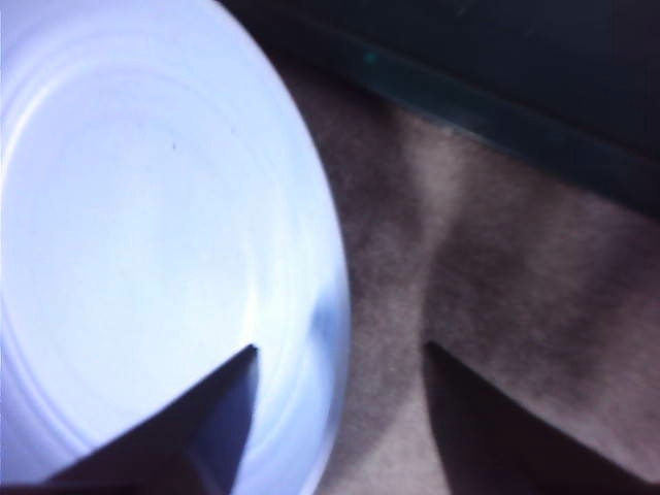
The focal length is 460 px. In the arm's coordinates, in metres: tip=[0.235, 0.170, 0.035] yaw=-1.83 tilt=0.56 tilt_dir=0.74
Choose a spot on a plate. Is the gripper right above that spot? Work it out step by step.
Plate: at (172, 239)
Where the gripper would land: (359, 346)
Offset right in the picture ≈ -0.055 m
Offset up in the picture ≈ 0.029 m
Picture right, in the arm's axes = (cos(yaw), sin(yaw)) = (cos(-1.83), sin(-1.83)) = (-0.256, -0.967)
Picture up, in the arm's axes = (-sin(yaw), cos(yaw)) = (0.967, -0.256)
Move = offset right × picture right + offset up × picture up = -0.055 × (-0.256, -0.967) + 0.029 × (0.967, -0.256) = (0.042, 0.046) m
Goal = tip + move = (0.235, 0.170) + (0.042, 0.046) = (0.277, 0.216) m
Distance to move = √(0.042² + 0.046²) = 0.062 m
Lined up (within 0.02 m)? 0.062 ≥ 0.02, so no
